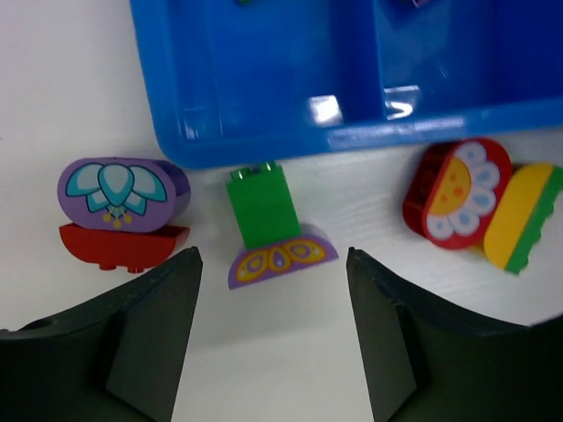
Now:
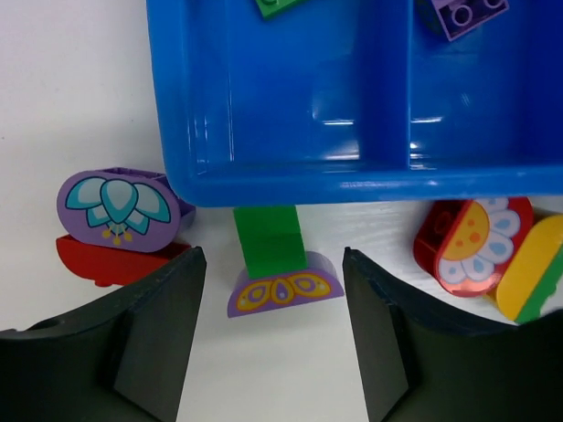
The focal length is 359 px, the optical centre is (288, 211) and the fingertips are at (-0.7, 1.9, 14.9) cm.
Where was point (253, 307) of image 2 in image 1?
[252, 277]
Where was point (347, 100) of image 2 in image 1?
[324, 69]
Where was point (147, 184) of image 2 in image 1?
[142, 167]
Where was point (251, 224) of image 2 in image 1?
[244, 196]
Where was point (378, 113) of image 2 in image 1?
[355, 78]
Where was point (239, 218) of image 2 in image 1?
[232, 193]
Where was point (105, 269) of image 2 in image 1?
[108, 252]
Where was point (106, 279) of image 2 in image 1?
[109, 261]
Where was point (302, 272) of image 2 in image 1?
[297, 239]
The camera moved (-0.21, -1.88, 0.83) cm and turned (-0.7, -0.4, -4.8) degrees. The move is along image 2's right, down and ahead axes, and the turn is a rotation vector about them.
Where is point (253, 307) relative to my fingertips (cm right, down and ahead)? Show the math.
Match in image 1: (252, 277)
Lens distortion: small
With the camera's turn undone = (252, 277) rotated by (0.7, 0.4, 4.8) degrees = (249, 269)
Parallax in y = 269 - 307 = -38 px
Pixels from centre = 269 - 211 = 58 px
Depth = (focal length * move down - pixels from centre * move ahead) / parallax = (359 * (-1.88) - 58 * 0.83) / (-38) = (-674.92 - 48.14) / (-38) = -723.06 / (-38) = 19.0 cm
Right of the camera = (x - centre x) * depth / focal length = (253 - 288) * 19.0 / 359 = -1.9 cm
Down from the camera = (y - centre y) * depth / focal length = (307 - 211) * 19.0 / 359 = 5.1 cm
From the fingertips = (right, down, depth) - fingertips = (-1.9, 5.1, 19.0) - (-0.7, 1.9, 14.9) = (-1.2, 3.2, 4.1) cm
Would closing now pinch that exact spot? no
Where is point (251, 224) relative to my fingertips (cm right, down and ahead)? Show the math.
Match in image 1: (244, 196)
Lens distortion: small
With the camera's turn undone = (244, 196) rotated by (0.7, 0.4, 4.8) degrees = (248, 188)
Parallax in y = 188 - 224 = -36 px
Pixels from centre = 188 - 211 = -23 px
Depth = (focal length * move down - pixels from centre * move ahead) / parallax = (359 * (-1.88) - (-23) * 0.83) / (-36) = (-674.92 - (-19.09)) / (-36) = -655.83 / (-36) = 18.2 cm
Right of the camera = (x - centre x) * depth / focal length = (251 - 288) * 18.2 / 359 = -1.9 cm
Down from the camera = (y - centre y) * depth / focal length = (224 - 211) * 18.2 / 359 = 0.7 cm
From the fingertips = (right, down, depth) - fingertips = (-1.9, 0.7, 18.2) - (-0.7, 1.9, 14.9) = (-1.2, -1.2, 3.3) cm
Would closing now pinch that exact spot? no
